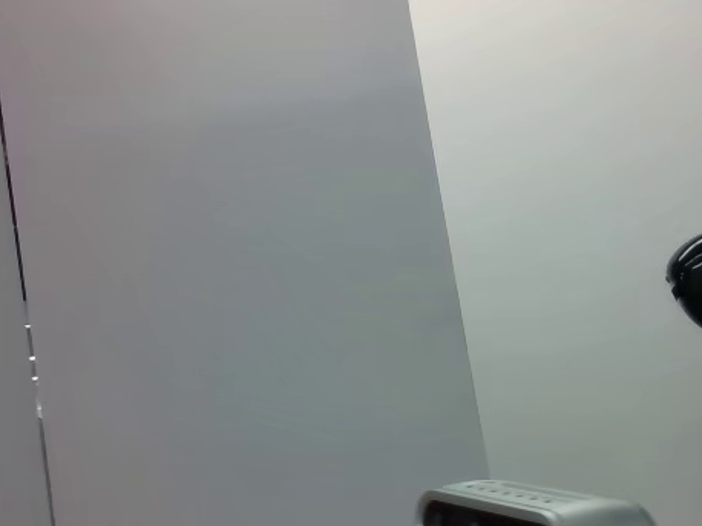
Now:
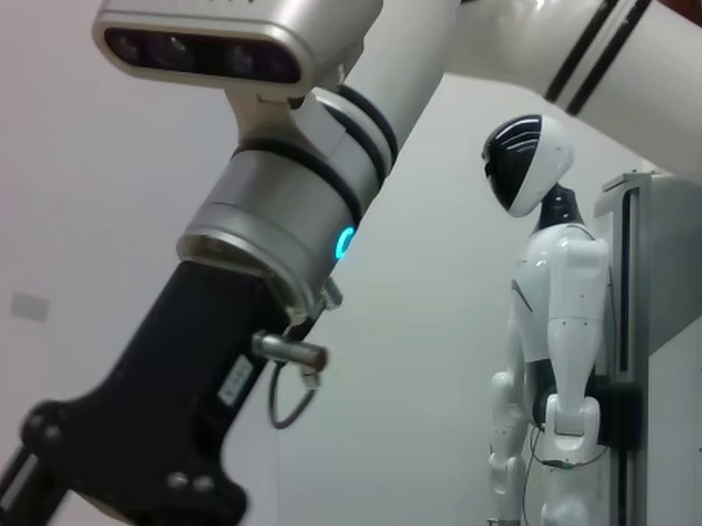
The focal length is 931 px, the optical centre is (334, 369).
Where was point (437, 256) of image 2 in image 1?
[636, 378]
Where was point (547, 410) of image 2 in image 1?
out of view
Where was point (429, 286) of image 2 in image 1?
[634, 409]
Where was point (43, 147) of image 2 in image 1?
[263, 397]
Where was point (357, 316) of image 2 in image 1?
[563, 451]
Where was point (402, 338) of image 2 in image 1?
[614, 466]
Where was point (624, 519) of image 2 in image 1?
out of view
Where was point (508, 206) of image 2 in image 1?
out of view
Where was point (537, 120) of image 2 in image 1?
out of view
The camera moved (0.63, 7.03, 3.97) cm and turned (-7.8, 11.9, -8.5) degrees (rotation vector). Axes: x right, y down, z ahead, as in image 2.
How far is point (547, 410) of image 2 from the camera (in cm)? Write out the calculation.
Same point in image 1: out of view, so can't triangulate
Depth: about 181.0 cm
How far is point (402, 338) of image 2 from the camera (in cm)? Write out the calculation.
Same point in image 1: (614, 466)
Lens distortion: small
Corrected for the turn = (614, 466) rotated by (7.8, -11.9, 8.5) degrees = (405, 362)
Disparity in y = 362 - 338 = 24 px
Pixels from centre = 362 - 369 = -7 px
Depth = (focal length * move down - pixels from centre * move ahead) / disparity = (931 * 7.03 - (-7) * 3.97) / 24 = (6544.93 - (-27.79)) / 24 = 6572.72 / 24 = 273.9 cm
